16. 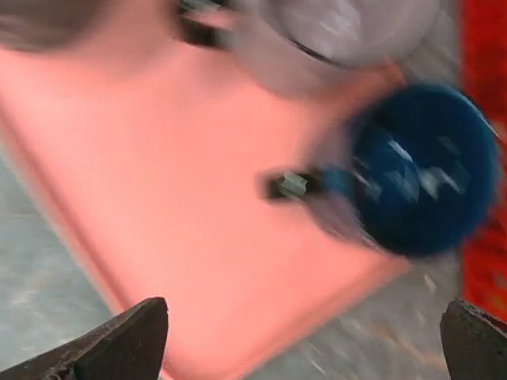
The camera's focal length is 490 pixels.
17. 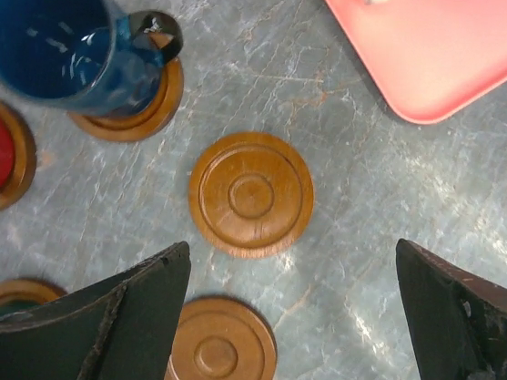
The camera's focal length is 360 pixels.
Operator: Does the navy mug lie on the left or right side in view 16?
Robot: right
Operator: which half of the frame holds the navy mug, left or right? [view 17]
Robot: left
